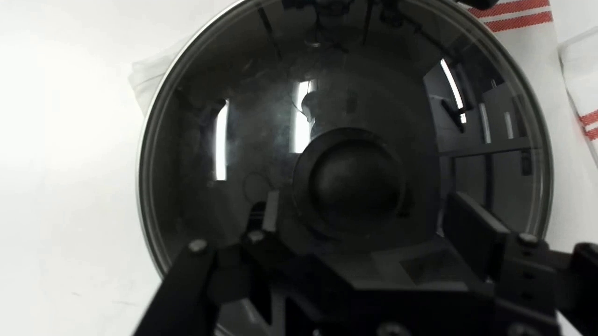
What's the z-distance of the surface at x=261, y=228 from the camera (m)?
Its depth is about 0.125 m.
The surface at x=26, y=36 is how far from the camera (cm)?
Estimated at 32.3 cm.
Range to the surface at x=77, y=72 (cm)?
Estimated at 32.5 cm.
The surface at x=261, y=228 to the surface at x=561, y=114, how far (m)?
Around 0.332 m.
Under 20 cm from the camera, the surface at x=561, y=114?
no
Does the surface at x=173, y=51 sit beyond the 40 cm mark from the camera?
no
